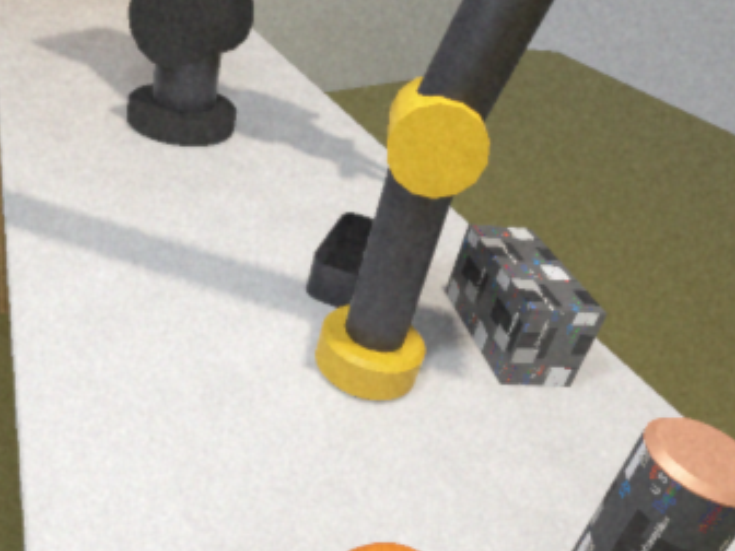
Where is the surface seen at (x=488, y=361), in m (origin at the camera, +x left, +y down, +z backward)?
(-0.097, 0.070, -0.602)

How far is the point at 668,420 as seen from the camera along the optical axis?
36.9 cm

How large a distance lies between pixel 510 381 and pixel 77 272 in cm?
36.8

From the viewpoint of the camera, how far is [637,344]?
2.445 meters

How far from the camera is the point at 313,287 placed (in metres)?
0.616

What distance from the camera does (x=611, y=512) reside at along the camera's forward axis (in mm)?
375

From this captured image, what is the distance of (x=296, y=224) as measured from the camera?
72.8cm

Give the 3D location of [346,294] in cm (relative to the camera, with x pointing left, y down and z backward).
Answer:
(2.0, 1.6, -60.8)

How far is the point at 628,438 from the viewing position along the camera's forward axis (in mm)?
571

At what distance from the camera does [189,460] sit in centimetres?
43.6

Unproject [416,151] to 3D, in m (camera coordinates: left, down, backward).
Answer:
(-0.029, -0.076, -0.429)

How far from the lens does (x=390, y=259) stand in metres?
0.481

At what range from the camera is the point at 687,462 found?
346mm
